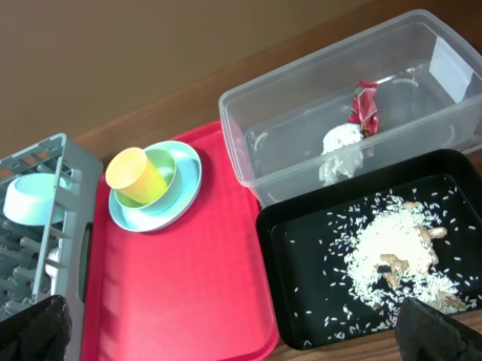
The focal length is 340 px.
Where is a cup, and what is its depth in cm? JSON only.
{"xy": [134, 178], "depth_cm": 51.5}
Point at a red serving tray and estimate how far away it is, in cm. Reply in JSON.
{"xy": [181, 320], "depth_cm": 46.7}
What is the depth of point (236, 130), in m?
0.522
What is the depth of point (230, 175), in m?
0.568
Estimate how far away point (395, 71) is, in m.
0.534
